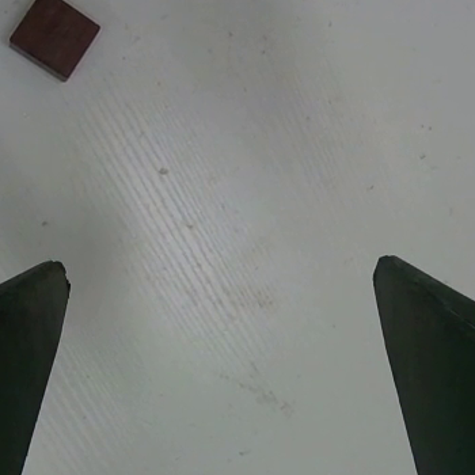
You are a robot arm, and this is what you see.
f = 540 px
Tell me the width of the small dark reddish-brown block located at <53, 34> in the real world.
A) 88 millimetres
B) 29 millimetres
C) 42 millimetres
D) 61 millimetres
B
